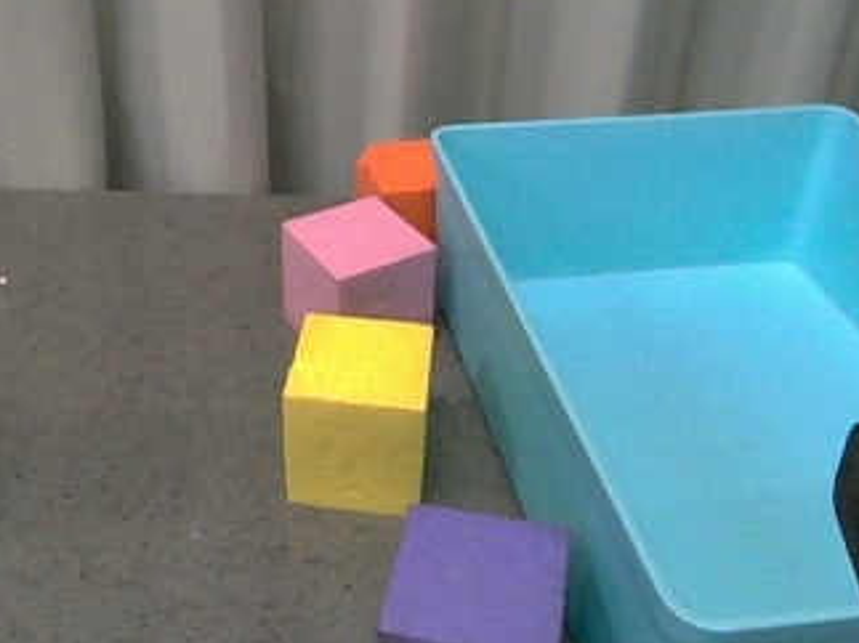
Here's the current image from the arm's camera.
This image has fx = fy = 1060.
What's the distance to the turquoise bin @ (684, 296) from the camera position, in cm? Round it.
around 61 cm
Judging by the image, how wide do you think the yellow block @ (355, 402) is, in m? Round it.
around 0.06 m
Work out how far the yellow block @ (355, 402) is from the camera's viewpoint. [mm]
around 427 mm
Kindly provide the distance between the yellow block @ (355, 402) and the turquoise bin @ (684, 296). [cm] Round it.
around 27 cm
